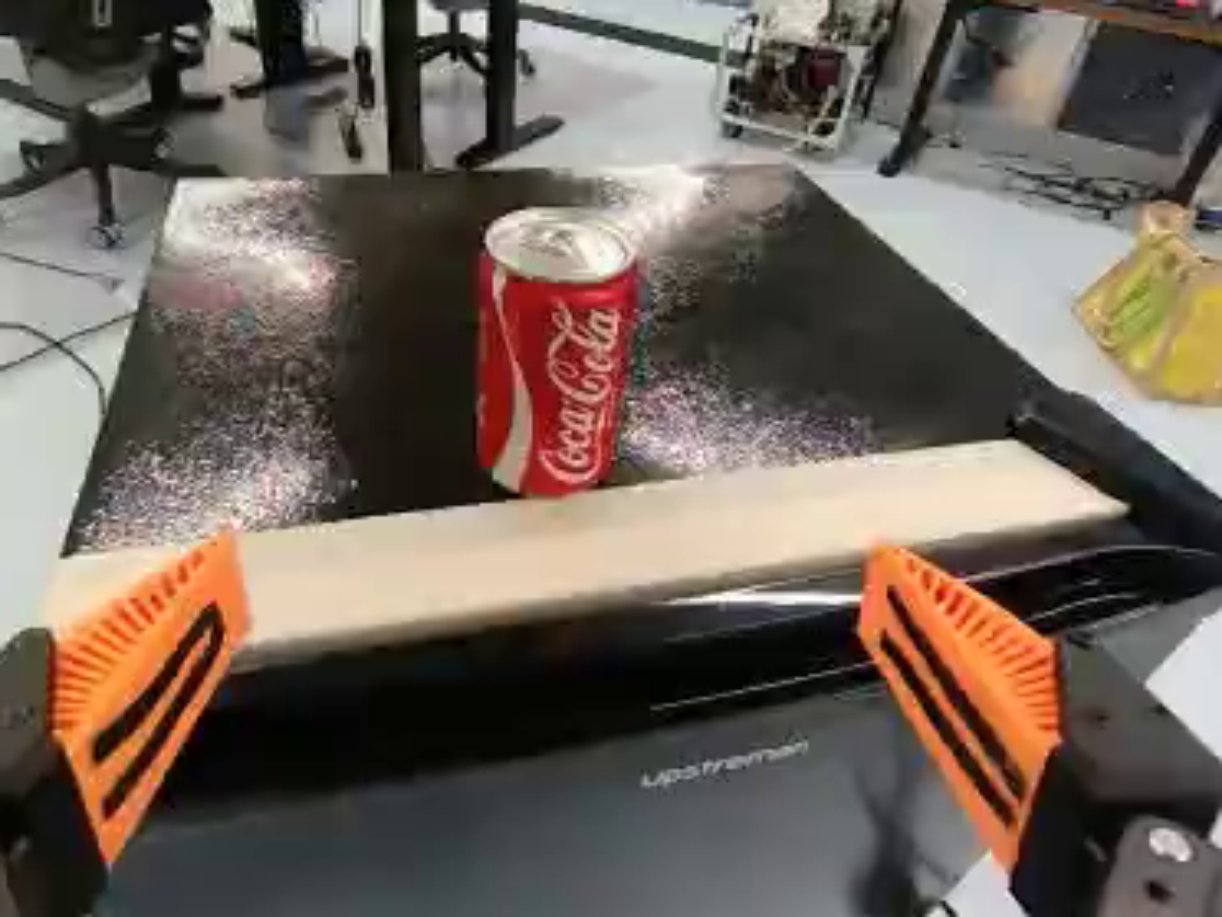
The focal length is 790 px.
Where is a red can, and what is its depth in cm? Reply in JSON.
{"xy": [556, 359], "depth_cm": 28.0}
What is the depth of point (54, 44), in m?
1.770
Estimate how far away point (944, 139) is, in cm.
322.3
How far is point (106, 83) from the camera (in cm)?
200.4
